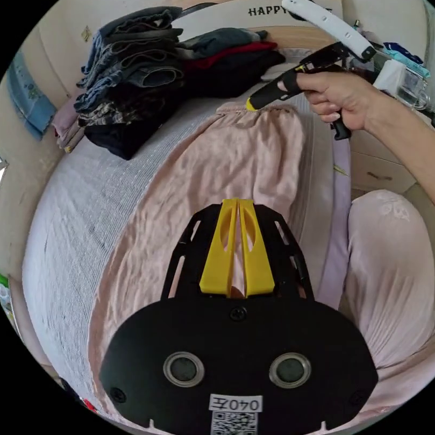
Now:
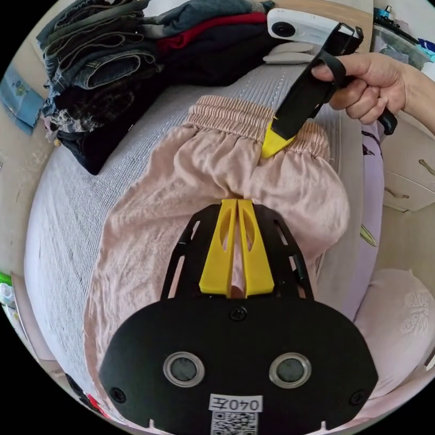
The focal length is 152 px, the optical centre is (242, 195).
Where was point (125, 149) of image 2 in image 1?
[159, 139]
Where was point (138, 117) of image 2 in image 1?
[166, 119]
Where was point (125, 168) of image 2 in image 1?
[163, 150]
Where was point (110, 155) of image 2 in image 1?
[144, 145]
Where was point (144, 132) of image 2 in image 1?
[175, 127]
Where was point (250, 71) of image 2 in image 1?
[252, 87]
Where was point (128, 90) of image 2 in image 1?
[161, 96]
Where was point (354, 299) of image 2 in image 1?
[342, 200]
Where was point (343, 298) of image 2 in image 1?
[334, 198]
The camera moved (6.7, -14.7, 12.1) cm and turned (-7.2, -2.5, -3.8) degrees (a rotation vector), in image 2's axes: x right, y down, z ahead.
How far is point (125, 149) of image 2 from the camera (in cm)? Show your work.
Match in image 1: (159, 139)
Lens distortion: too large to triangulate
Depth: about 33.5 cm
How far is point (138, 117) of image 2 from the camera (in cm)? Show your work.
Match in image 1: (166, 119)
Lens distortion: too large to triangulate
Depth: about 38.1 cm
